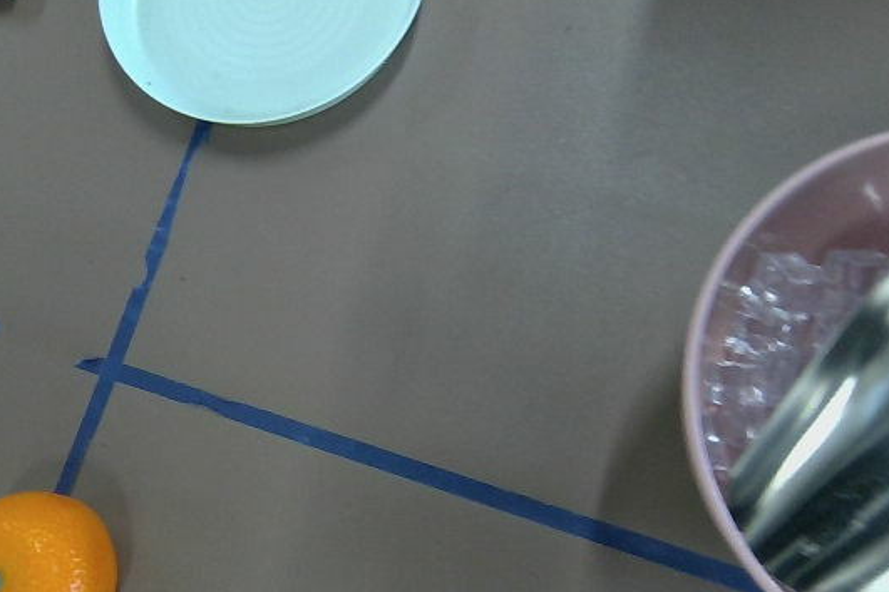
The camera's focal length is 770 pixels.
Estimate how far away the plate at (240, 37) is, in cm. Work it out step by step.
True span ≈ 16.4 cm
Edges: (107, 37), (402, 37)
Apparent span = 402 − 107 = 295 px
Depth = focal length × true span ÷ apparent span = 770 × 16.4 ÷ 295 = 42.8 cm
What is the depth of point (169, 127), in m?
0.430
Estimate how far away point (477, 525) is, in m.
0.365
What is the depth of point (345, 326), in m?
0.393
